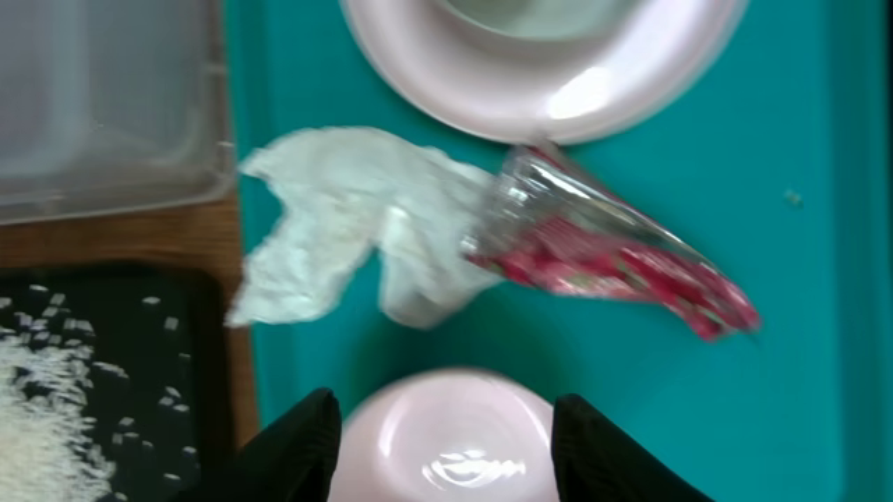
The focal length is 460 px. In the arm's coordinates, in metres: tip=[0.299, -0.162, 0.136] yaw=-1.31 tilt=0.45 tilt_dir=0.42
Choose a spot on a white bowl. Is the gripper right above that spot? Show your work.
White bowl: at (444, 439)
Going straight down, the gripper lands at: (466, 313)
Error right in the picture: about -0.011 m
Error up in the picture: about -0.067 m
Picture right, in the arm's axes = (cos(yaw), sin(yaw)) = (cos(-1.31), sin(-1.31)) = (0.258, -0.966)
Picture up, in the arm's axes = (-sin(yaw), cos(yaw)) = (0.966, 0.258)
Move = error right * picture right + error up * picture up = -0.011 * (0.258, -0.966) + (-0.067) * (0.966, 0.258) = (-0.068, -0.007) m
Target = tip + move = (0.299, -0.162) + (-0.068, -0.007) = (0.231, -0.169) m
Distance to move = sqrt((-0.068)^2 + (-0.007)^2) = 0.068 m
Lined up (within 0.02 m)? 0.068 >= 0.02, so no
